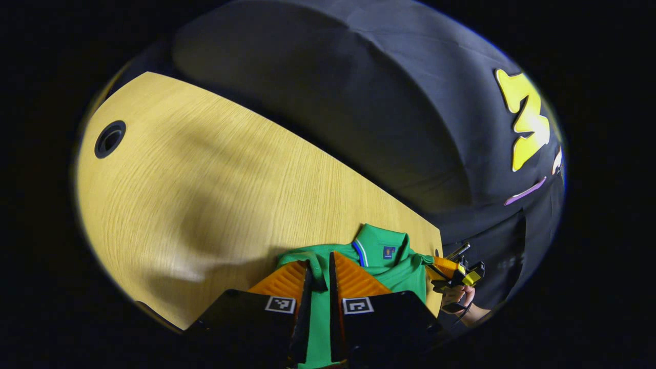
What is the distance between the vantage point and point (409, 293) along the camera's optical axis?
2.49 inches

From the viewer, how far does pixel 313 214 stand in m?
0.180

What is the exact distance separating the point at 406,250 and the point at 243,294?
28.6 cm

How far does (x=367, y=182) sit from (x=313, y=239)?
166 millimetres

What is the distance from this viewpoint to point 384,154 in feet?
0.794

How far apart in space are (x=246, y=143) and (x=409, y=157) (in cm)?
23.7

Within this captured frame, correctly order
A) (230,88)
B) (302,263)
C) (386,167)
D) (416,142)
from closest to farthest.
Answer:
(302,263) < (230,88) < (416,142) < (386,167)

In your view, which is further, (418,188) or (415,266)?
(418,188)

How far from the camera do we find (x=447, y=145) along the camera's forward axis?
20.1 cm

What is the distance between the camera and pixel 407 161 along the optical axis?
24.9 cm

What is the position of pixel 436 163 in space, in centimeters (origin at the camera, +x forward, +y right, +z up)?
(24.0, 19.2, 4.6)

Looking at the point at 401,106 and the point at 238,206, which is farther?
the point at 401,106

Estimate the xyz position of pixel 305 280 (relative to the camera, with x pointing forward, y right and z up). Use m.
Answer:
(0.098, -0.015, -0.075)

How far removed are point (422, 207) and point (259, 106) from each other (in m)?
0.456

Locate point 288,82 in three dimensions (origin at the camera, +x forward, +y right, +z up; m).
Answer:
(0.151, -0.045, 0.137)

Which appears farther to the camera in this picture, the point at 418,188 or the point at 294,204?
the point at 418,188

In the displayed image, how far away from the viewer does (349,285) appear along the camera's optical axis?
8.9cm

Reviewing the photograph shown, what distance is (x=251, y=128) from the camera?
0.172m

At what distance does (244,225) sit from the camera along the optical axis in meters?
0.124

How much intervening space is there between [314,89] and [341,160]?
0.138 metres

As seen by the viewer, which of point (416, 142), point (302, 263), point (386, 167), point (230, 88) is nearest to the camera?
point (302, 263)

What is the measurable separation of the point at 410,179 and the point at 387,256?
16.9cm

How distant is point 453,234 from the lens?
0.644 metres
